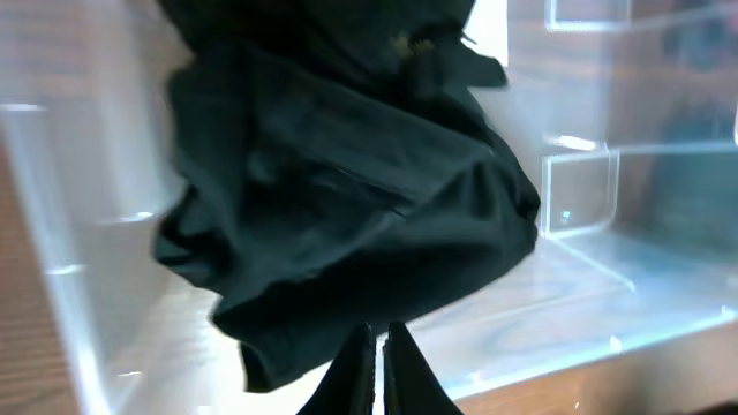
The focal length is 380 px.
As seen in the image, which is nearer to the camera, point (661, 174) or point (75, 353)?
point (75, 353)

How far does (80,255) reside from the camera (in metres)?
0.234

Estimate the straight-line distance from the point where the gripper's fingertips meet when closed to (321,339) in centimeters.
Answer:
10.5

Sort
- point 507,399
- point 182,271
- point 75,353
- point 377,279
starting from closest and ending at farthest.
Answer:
point 182,271 → point 377,279 → point 75,353 → point 507,399

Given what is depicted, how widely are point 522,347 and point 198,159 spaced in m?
0.305

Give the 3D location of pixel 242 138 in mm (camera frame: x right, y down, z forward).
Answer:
(-60, -32, 174)

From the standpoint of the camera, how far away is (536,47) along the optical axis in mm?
288

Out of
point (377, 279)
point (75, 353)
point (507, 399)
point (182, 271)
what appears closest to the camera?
point (182, 271)

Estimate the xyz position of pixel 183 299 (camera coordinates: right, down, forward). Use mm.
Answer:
(-129, 62, 255)

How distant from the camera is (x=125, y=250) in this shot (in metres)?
0.241

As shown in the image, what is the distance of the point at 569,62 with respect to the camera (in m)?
0.298

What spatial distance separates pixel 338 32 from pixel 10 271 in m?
0.243

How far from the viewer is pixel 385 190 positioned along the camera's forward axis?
19.5 centimetres

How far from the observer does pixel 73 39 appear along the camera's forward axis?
0.697 feet

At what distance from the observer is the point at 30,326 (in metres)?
0.235

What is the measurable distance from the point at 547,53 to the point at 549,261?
0.174m

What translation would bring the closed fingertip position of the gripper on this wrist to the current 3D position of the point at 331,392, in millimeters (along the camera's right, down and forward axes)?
(-6, -3, -33)

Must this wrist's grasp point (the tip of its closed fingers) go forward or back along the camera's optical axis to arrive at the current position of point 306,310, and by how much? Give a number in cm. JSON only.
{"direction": "forward", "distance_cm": 10.0}

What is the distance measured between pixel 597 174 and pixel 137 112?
0.359m

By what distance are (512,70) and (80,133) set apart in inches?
11.66

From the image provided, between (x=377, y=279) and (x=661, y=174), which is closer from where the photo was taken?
(x=377, y=279)

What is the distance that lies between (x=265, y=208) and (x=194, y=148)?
0.136ft

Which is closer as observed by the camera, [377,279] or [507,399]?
[377,279]

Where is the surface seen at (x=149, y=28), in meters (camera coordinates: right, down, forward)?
(-0.132, -0.107, 0.220)

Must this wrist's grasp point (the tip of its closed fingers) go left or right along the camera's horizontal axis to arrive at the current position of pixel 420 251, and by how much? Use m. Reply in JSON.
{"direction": "right", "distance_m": 0.030}

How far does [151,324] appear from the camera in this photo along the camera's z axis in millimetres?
252

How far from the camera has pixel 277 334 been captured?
0.596 feet
